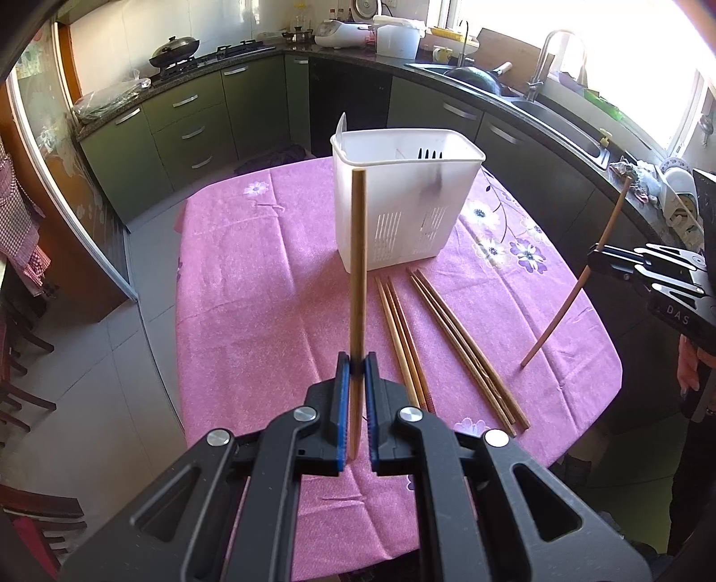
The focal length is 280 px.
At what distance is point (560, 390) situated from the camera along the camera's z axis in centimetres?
26.0

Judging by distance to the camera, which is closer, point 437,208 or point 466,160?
point 466,160

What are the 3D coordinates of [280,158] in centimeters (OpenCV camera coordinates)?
(-50.3, -91.6, 165.6)

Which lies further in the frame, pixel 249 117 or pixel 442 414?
pixel 249 117

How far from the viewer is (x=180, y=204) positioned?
4.754ft

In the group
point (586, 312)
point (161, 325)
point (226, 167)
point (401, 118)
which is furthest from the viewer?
point (226, 167)

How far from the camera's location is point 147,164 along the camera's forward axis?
110.8 cm

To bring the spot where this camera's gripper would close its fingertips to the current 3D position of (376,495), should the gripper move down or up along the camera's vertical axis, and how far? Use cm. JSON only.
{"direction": "down", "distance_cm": 15.2}

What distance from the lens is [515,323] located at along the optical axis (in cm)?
30.9

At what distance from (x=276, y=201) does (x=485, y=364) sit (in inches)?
14.59

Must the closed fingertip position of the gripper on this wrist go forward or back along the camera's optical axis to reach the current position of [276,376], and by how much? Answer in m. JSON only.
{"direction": "forward", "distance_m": 0.133}

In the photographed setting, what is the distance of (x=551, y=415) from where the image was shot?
0.244m

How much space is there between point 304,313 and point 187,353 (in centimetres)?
14.5

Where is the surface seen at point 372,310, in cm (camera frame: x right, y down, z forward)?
(2.0, 1.9, 31.0)

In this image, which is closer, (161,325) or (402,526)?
(402,526)

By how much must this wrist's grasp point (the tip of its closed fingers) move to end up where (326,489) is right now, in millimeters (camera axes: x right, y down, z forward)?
(-27, 146, 76)

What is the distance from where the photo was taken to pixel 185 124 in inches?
43.63

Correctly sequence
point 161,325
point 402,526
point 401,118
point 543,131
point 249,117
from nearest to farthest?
point 402,526 → point 543,131 → point 401,118 → point 161,325 → point 249,117

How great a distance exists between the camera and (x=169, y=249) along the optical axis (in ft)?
4.117

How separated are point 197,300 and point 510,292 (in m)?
0.409

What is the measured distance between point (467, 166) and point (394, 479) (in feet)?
0.990

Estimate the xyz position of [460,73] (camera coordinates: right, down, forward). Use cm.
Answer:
(40.4, -84.9, 74.8)

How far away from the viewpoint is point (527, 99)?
0.750 meters

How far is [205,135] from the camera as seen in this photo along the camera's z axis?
4.119ft

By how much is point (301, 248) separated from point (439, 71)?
1053 mm

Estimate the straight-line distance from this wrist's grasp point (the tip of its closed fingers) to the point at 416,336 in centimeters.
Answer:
17.8

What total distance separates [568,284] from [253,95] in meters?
1.764
